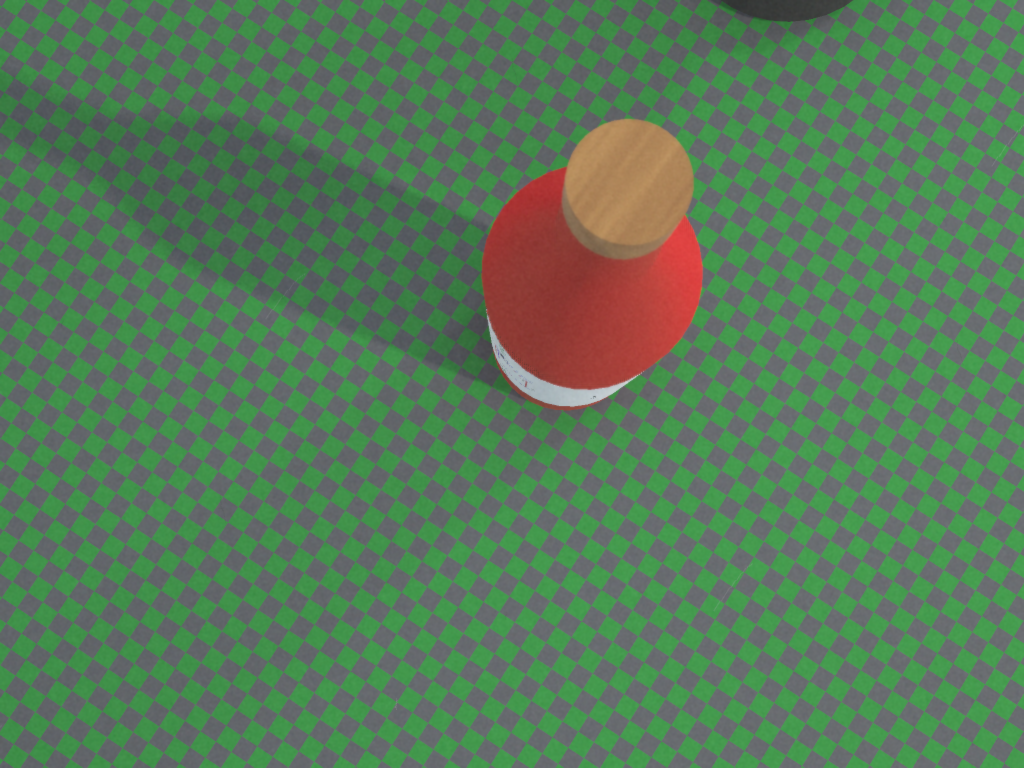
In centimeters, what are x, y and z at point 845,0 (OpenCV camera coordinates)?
(17.4, -20.0, 54.3)

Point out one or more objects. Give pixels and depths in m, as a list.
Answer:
- bottle (594, 268): 0.278 m

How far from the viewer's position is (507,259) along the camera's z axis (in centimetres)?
33.8

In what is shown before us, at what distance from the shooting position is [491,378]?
0.54m

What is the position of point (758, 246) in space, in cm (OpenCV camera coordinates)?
(12.9, -7.2, 54.8)

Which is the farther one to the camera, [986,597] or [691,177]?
[986,597]

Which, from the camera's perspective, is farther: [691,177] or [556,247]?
[556,247]

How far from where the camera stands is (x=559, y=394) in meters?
0.43

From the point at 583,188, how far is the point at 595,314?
0.08 m

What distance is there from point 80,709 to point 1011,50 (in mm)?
594

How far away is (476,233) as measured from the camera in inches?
21.58

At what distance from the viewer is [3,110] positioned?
0.55m

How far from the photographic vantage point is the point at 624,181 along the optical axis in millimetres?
244

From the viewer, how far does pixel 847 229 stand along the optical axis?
1.799 feet

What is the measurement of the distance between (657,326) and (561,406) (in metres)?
0.18

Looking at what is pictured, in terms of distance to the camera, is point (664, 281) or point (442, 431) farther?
point (442, 431)

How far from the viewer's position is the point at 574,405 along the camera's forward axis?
1.620 ft

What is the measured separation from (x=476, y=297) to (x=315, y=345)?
88 millimetres
